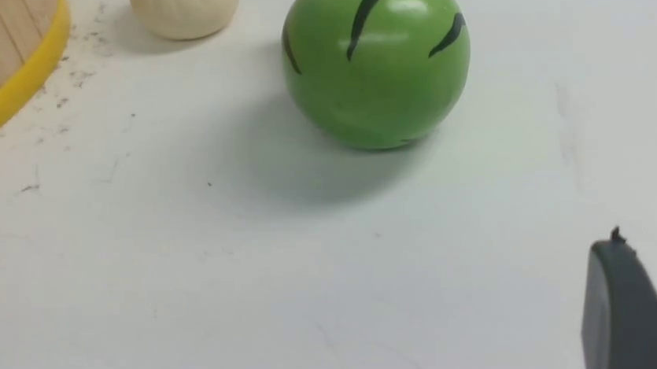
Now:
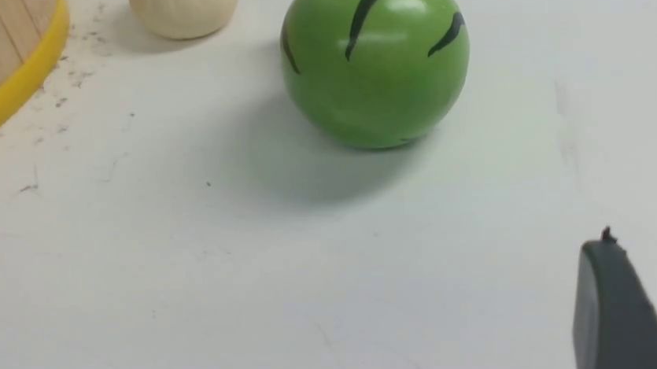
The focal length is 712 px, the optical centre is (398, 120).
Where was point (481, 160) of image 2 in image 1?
[481, 160]
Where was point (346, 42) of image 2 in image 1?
[347, 42]
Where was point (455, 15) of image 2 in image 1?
[456, 16]
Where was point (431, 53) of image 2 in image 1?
[432, 53]
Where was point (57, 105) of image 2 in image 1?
[58, 105]
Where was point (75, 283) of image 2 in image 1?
[77, 283]
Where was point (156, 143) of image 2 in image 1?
[157, 143]
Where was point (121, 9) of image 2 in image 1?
[122, 10]
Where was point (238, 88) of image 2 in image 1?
[238, 89]
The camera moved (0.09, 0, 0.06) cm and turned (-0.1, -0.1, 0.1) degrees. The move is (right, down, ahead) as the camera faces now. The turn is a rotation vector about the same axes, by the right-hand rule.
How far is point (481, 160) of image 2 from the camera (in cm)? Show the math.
In image 1: (481, 160)
Lens distortion: small
With the camera's turn undone = (481, 160) rotated by (0.1, 0.1, -0.1) degrees = (482, 159)
Parallax in x = 482 - 481 = 1 px, too small to triangulate
Depth by eye ~ 29.1 cm
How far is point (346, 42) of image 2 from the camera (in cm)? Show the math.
In image 1: (347, 42)
Lens distortion: small
With the camera's turn undone = (347, 42) rotated by (0.1, 0.1, -0.1) degrees = (348, 41)
Parallax in x = 348 - 346 = 2 px, too small to triangulate
Depth by eye ~ 25.0 cm
